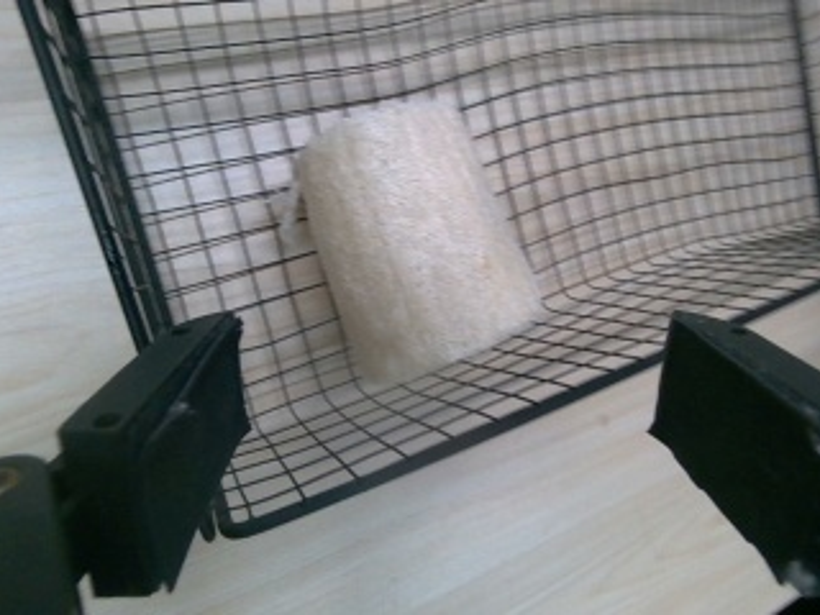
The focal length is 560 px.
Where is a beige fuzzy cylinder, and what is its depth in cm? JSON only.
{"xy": [431, 288], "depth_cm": 15.8}
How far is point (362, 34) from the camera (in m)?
0.212
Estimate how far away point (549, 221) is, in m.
0.248
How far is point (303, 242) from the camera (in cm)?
20.6
